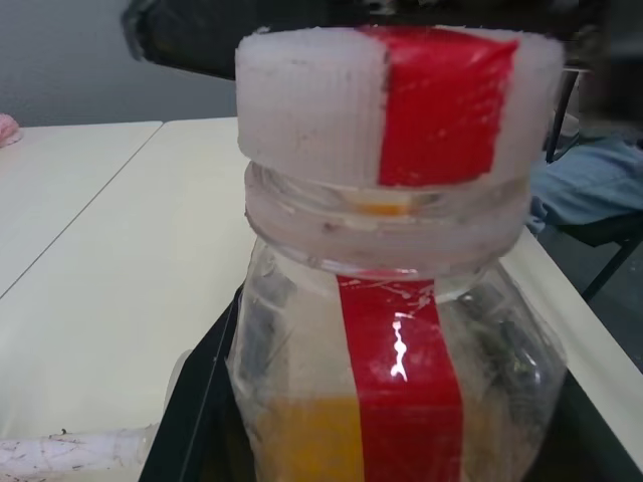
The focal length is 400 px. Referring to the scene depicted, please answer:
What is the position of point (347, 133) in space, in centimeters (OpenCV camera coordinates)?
(0.4, -1.8, 6.5)

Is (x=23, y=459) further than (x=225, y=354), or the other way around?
(x=23, y=459)

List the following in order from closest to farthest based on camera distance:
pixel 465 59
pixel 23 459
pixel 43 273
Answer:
pixel 465 59
pixel 23 459
pixel 43 273

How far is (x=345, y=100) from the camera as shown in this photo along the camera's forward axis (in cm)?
6.3

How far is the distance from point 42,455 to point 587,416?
214 mm

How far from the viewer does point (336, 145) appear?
66mm

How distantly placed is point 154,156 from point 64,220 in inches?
5.71

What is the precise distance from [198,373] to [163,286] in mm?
232

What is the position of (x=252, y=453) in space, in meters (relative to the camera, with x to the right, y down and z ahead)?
(-0.011, 0.034, 0.064)

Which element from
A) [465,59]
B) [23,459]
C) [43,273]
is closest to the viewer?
[465,59]

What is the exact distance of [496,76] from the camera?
6.1cm

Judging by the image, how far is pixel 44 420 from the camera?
194 mm

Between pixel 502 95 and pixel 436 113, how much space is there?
11 millimetres

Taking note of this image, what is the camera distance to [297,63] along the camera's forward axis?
2.54 inches

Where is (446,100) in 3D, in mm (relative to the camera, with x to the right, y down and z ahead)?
(20, -23, 63)

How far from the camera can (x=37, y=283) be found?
28.6cm

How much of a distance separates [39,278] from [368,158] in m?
0.314

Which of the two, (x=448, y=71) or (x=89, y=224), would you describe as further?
(x=89, y=224)

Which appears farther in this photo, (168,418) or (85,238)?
(85,238)

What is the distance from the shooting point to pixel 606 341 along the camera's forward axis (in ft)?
0.788

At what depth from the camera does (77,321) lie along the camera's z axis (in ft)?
0.833

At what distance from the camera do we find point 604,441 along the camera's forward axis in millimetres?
60
